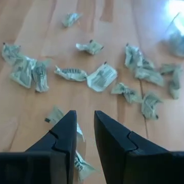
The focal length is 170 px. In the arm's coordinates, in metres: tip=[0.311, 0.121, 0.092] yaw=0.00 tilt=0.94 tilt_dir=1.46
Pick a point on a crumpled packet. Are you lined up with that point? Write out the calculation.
Crumpled packet: pixel (79, 163)
Where the gripper would land if it went straight down: (68, 155)
Error right in the image ≈ 0.011 m
Error up in the image ≈ -0.011 m
Image right, in the arm's axes = (cos(yaw), sin(yaw)) = (cos(0.00), sin(0.00)) = (1.000, 0.000)
Image up, in the arm's axes = (-sin(yaw), cos(yaw)) = (0.000, 1.000)
Move = error right × image right + error up × image up = 0.011 × (1.000, 0.000) + (-0.011) × (0.000, 1.000) = (0.011, -0.011) m
Goal = tip + move = (0.311, 0.121) + (0.011, -0.011) = (0.322, 0.110) m
Distance to move = √(0.011² + (-0.011)²) = 0.016 m
Lined up (within 0.02 m)? 0.016 < 0.02, so yes
